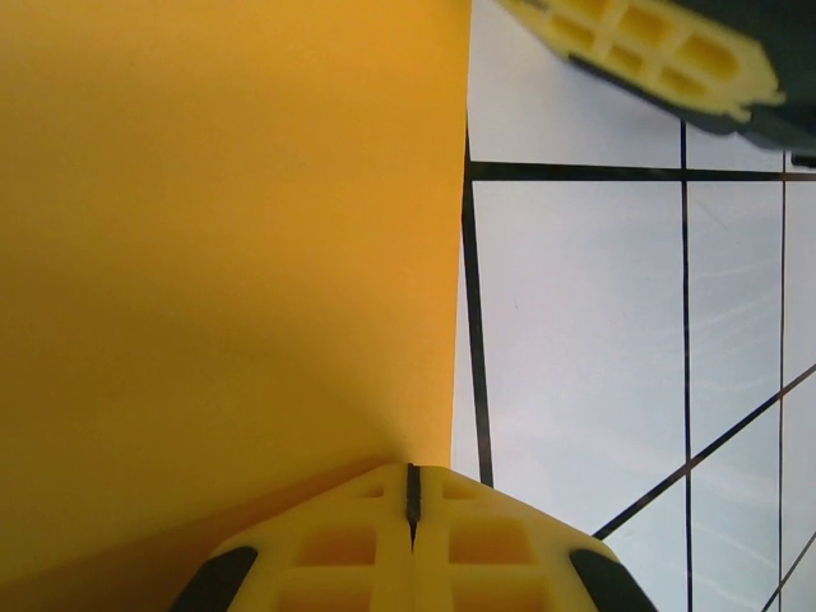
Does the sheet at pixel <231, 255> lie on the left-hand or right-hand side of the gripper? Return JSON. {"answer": "left"}
